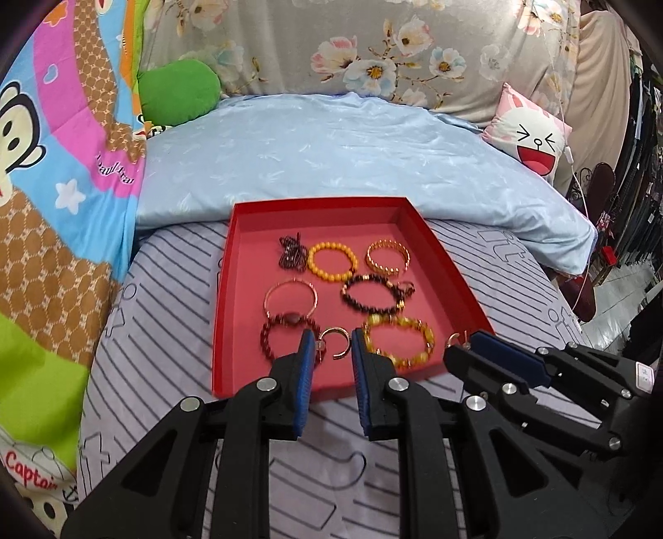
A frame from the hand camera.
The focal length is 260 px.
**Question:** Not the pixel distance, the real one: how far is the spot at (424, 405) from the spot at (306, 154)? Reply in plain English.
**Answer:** The distance is about 47.5 centimetres.

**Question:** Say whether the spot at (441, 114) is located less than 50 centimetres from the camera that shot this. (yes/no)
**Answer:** No.

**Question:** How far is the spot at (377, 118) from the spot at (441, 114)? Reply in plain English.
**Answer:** Close to 42.6 centimetres.

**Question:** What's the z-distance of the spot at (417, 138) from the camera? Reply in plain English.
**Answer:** 63.1 centimetres, roughly.

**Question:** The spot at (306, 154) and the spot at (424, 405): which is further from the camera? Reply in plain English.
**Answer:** The spot at (306, 154) is farther.

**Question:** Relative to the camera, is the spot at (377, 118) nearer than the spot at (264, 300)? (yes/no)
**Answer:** No.

